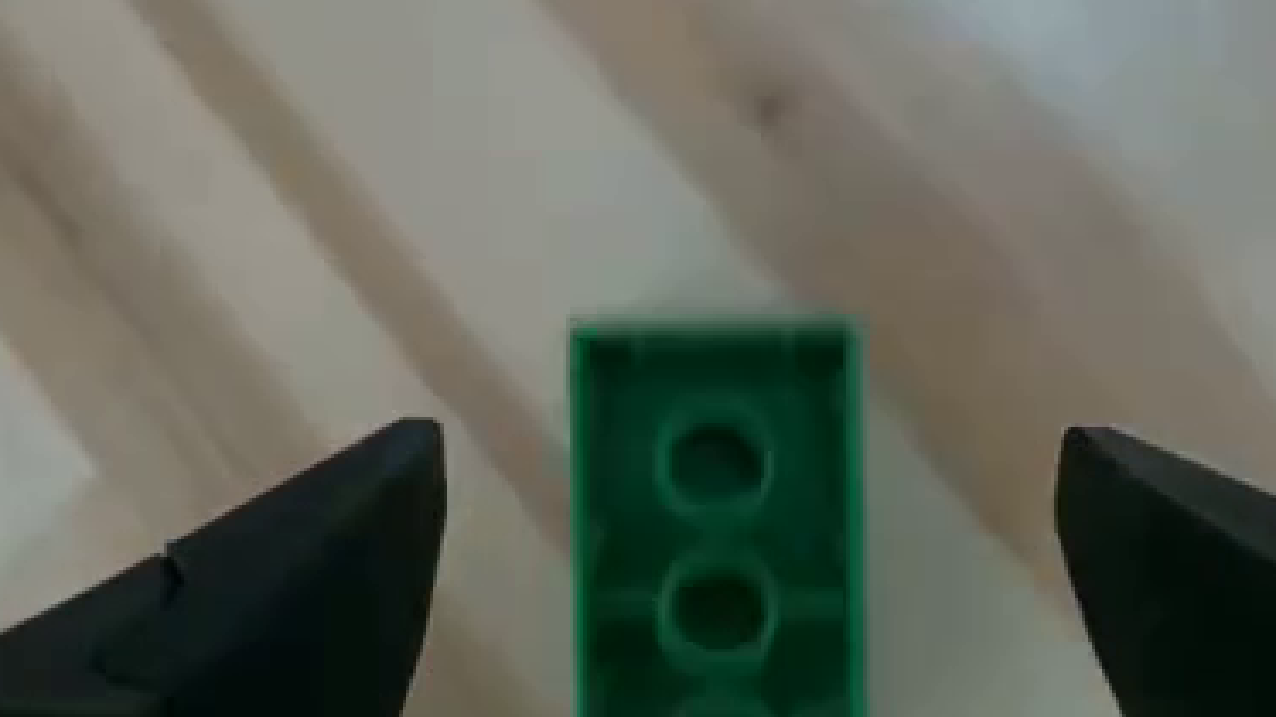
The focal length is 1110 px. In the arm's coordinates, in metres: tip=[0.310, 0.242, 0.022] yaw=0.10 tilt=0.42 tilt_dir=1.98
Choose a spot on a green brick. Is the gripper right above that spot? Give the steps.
Green brick: pixel (714, 616)
Going straight down, the gripper lands at: (763, 453)
Gap right in the image ≈ -0.006 m
Gap up in the image ≈ -0.018 m
Image right, in the arm's axes = (cos(yaw), sin(yaw)) = (cos(0.10), sin(0.10)) = (0.995, 0.100)
Image up, in the arm's axes = (-sin(yaw), cos(yaw)) = (-0.100, 0.995)
Move = gap right × image right + gap up × image up = -0.006 × (0.995, 0.100) + (-0.018) × (-0.100, 0.995) = (-0.004, -0.019) m
Target = tip + move = (0.310, 0.242) + (-0.004, -0.019) = (0.306, 0.223) m
Length of the move = √((-0.004)² + (-0.019)²) = 0.019 m
Lined up (within 0.02 m)? 0.019 < 0.02, so yes
